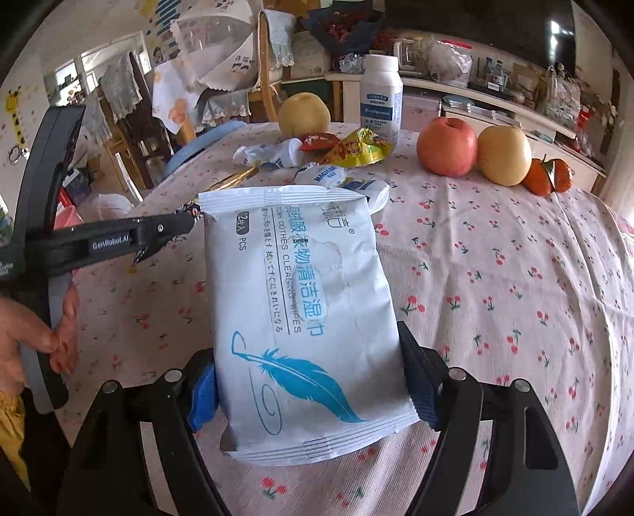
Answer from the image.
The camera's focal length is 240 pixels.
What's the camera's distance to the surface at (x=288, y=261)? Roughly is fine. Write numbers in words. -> four inches
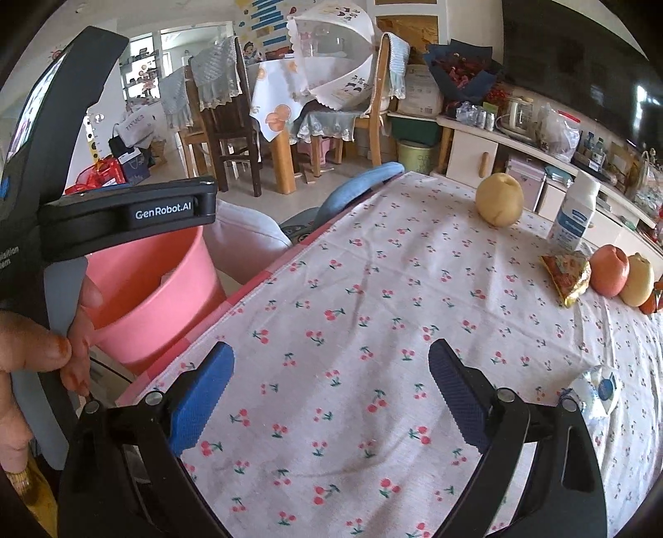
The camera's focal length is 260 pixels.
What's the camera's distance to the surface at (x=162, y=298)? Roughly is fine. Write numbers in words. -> seven inches
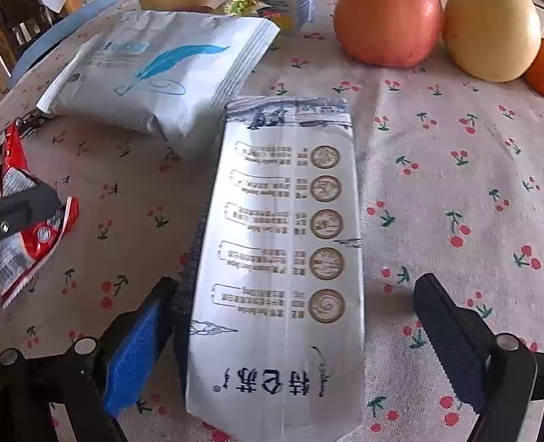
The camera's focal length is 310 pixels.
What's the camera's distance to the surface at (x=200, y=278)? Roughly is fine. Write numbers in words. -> four inches
